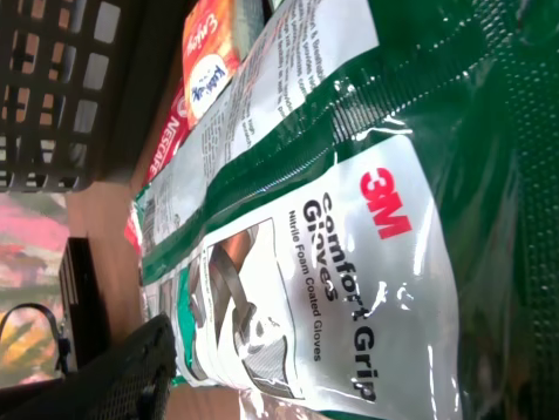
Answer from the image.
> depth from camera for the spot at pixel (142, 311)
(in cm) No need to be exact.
29 centimeters
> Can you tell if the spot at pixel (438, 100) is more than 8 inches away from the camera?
Nope
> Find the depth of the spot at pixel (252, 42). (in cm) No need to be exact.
19 centimeters
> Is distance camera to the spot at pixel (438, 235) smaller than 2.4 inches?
Nope
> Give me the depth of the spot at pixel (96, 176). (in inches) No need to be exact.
14 inches
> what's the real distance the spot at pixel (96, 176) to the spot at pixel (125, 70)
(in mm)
100 millimeters
